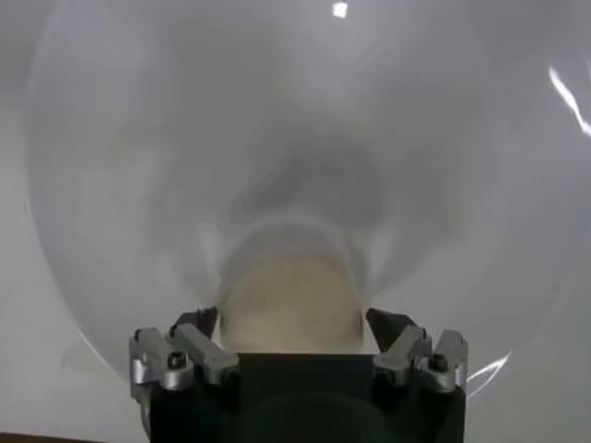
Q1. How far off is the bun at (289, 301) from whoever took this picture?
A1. 23.4 cm

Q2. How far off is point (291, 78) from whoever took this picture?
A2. 22.4 cm

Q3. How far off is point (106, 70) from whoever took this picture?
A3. 19.7 cm

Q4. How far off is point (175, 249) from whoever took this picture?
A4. 22.4 cm

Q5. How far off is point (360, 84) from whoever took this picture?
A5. 23.2 cm

